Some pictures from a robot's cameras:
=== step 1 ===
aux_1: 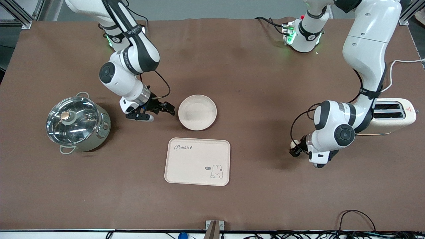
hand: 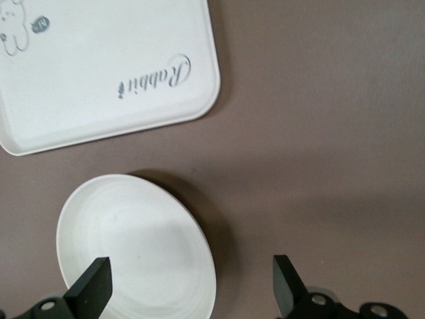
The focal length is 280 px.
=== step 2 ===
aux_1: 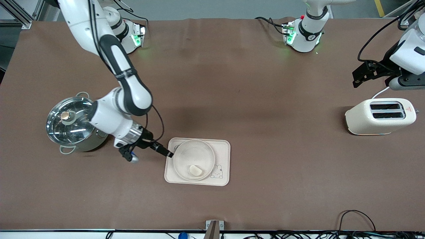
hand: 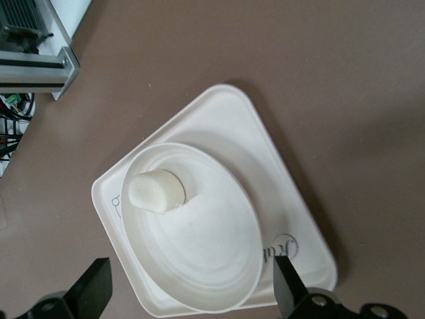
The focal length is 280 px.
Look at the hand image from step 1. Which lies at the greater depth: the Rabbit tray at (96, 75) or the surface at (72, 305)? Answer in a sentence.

Of the Rabbit tray at (96, 75) and the surface at (72, 305), the one with the larger depth is the Rabbit tray at (96, 75).

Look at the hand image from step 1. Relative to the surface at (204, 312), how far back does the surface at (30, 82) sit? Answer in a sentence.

From the camera, the surface at (30, 82) is more distant than the surface at (204, 312) by 5.8 centimeters.

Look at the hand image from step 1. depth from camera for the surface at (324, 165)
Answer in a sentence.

The surface at (324, 165) has a depth from the camera of 23.1 centimeters.

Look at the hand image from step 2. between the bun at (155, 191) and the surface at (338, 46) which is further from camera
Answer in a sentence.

When the bun at (155, 191) and the surface at (338, 46) are compared by camera distance, the farther is the bun at (155, 191).

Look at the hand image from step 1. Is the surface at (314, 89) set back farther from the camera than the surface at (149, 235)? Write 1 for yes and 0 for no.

0

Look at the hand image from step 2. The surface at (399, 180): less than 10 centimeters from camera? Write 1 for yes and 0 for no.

0

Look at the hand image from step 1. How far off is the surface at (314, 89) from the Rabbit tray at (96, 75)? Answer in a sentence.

Measured in 3D, the distance from the Rabbit tray at (96, 75) to the surface at (314, 89) is 22.1 centimeters.

